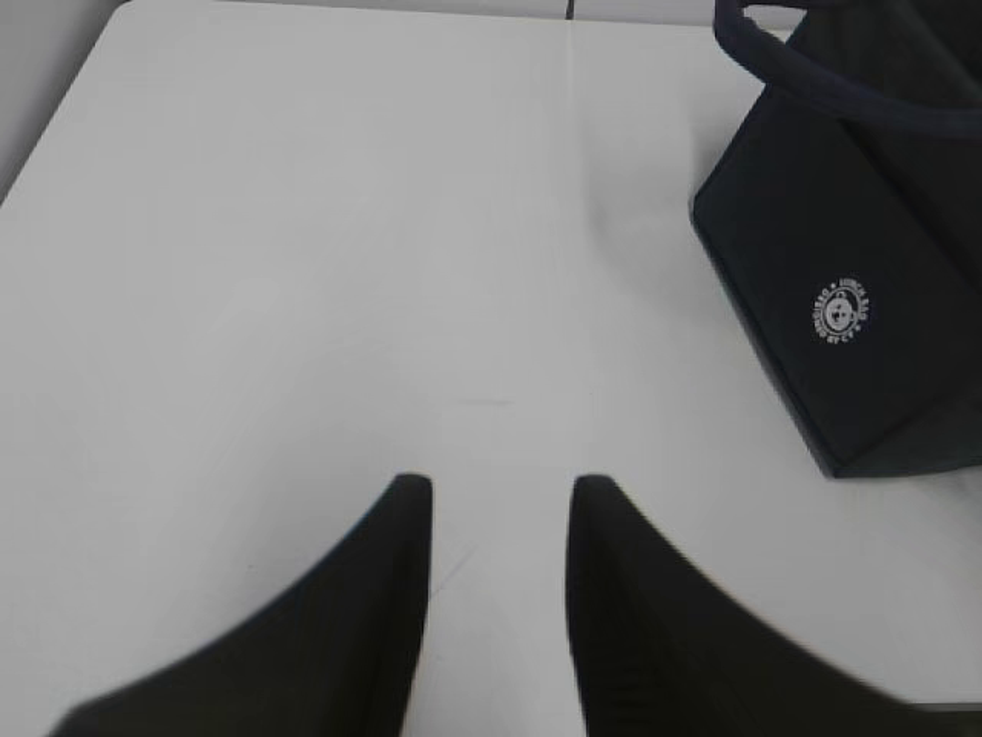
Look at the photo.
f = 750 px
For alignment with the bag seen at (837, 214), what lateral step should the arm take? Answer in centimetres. 16.6 to the right
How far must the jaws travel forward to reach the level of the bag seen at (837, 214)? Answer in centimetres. 27.2
